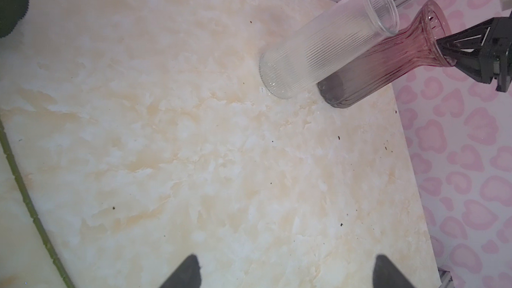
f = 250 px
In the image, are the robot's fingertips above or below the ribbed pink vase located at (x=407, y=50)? below
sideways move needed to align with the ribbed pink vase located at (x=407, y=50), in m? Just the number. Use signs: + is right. +0.203
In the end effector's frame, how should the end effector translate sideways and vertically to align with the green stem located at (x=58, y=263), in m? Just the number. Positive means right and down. -0.195, +0.111
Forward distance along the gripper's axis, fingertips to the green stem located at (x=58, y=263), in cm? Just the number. 8.6
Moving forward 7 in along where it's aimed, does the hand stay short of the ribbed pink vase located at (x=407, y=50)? yes
